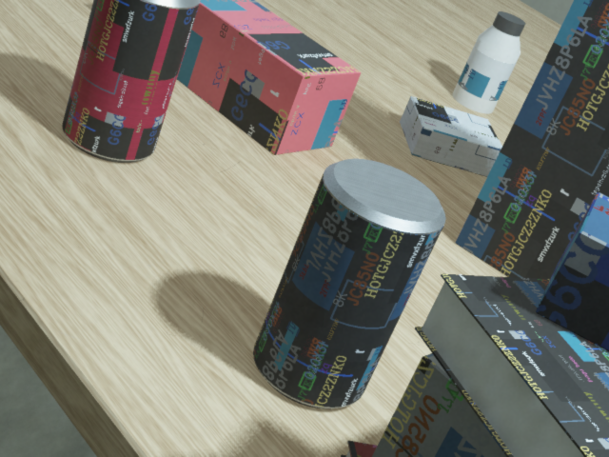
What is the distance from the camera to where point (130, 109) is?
26.43 inches

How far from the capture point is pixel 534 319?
0.385m

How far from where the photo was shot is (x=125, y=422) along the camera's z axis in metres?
0.485

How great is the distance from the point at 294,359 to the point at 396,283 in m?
0.069

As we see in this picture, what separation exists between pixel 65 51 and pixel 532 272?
40.7 cm

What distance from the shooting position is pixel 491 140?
902 mm

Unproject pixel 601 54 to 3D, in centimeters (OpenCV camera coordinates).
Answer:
(19.7, -11.5, 67.3)

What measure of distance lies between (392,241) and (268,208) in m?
0.237

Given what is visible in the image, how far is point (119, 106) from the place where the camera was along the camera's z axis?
66.9 centimetres

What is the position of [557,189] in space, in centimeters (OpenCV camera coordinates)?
(17.7, -2.7, 71.3)

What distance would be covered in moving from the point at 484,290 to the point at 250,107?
1.440 feet

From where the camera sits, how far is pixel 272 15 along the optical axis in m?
0.852

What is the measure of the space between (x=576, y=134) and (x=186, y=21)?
27.4cm

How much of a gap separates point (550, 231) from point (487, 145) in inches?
7.18

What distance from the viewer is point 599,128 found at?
686 millimetres

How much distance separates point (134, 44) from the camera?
0.648m

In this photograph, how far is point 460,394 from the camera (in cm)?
37.9

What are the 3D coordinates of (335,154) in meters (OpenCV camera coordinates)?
(0.025, -0.060, 0.831)
